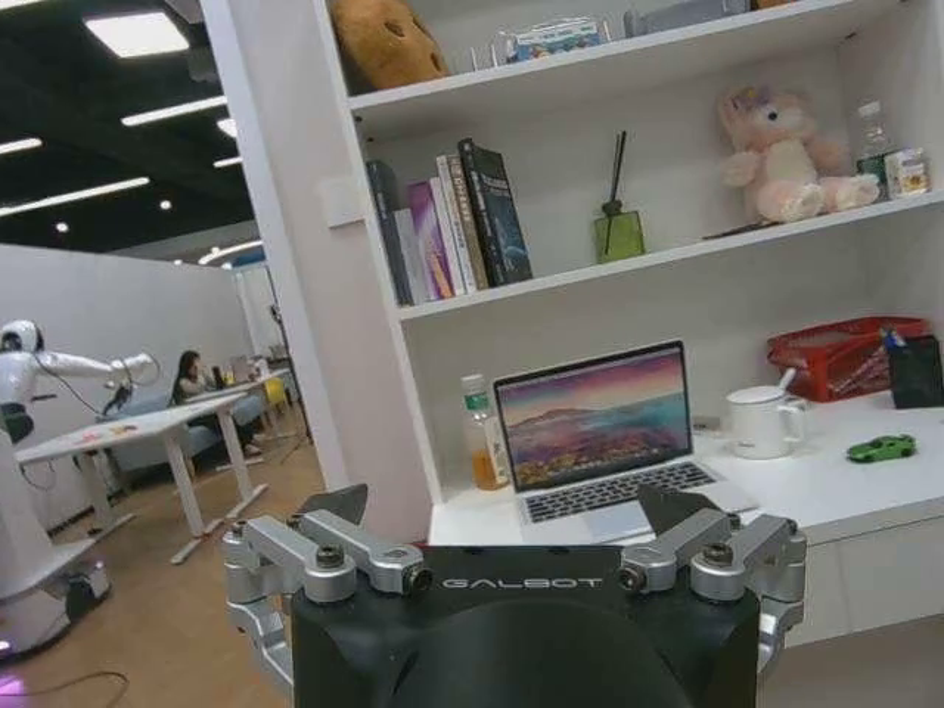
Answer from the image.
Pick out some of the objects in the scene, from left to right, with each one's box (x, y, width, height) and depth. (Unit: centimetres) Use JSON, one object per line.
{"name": "white table", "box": [16, 392, 251, 173], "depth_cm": 315.3}
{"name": "brown plush toy", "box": [332, 0, 116, 90], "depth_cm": 89.4}
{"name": "book", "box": [366, 161, 47, 144], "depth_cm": 97.2}
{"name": "book", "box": [395, 209, 34, 95], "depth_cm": 100.5}
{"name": "book", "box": [407, 181, 47, 120], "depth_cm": 98.7}
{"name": "book", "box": [429, 177, 37, 118], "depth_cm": 99.3}
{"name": "white table", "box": [429, 394, 515, 251], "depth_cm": 66.9}
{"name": "book", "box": [437, 155, 42, 137], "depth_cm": 96.4}
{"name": "book", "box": [447, 155, 41, 134], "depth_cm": 97.3}
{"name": "book", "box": [459, 139, 73, 147], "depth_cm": 101.0}
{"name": "orange juice bottle", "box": [462, 375, 47, 116], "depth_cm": 98.9}
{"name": "silver laptop", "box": [494, 342, 263, 202], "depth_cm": 90.3}
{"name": "green reed diffuser", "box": [593, 131, 52, 133], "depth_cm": 113.7}
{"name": "pink teddy bear", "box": [718, 87, 161, 136], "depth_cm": 104.4}
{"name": "white mug", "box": [727, 386, 78, 74], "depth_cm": 86.6}
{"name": "red plastic basket", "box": [767, 317, 164, 86], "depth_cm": 104.2}
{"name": "green toy car", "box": [847, 434, 70, 29], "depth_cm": 78.1}
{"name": "black pen holder", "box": [888, 335, 56, 74], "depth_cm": 93.4}

